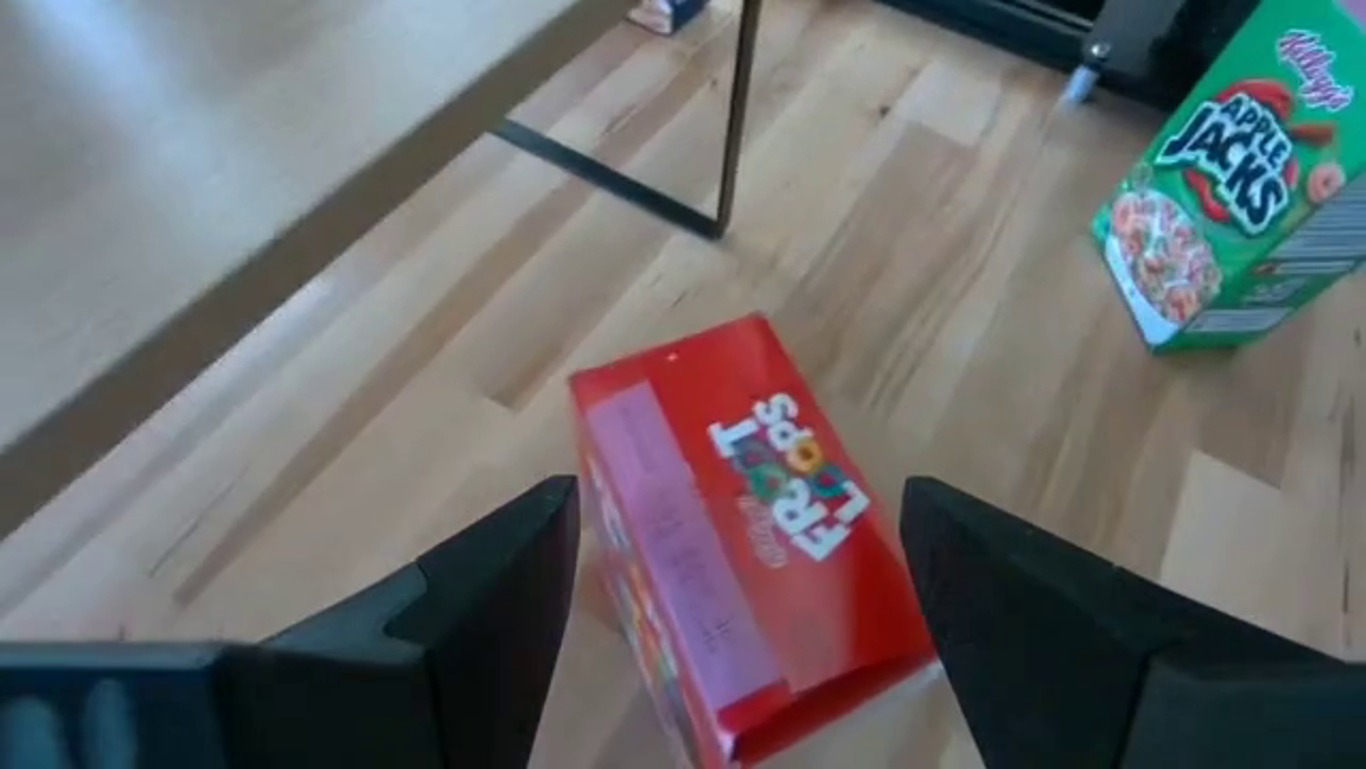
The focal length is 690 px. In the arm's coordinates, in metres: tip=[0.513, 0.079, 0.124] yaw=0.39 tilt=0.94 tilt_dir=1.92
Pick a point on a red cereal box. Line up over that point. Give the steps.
Red cereal box: pixel (737, 547)
Where the gripper would land: (749, 518)
Error right in the picture ≈ -0.002 m
Error up in the picture ≈ -0.005 m
Picture right, in the arm's axes = (cos(yaw), sin(yaw)) = (cos(0.39), sin(0.39)) = (0.925, 0.380)
Picture up, in the arm's axes = (-sin(yaw), cos(yaw)) = (-0.380, 0.925)
Move = error right × picture right + error up × picture up = -0.002 × (0.925, 0.380) + (-0.005) × (-0.380, 0.925) = (0.000, -0.005) m
New position = tip + move = (0.513, 0.079) + (0.000, -0.005) = (0.513, 0.074) m
Length of the move = √(0.000² + (-0.005)²) = 0.005 m
Lined up to begin with (within 0.02 m)? 0.005 < 0.02, so yes
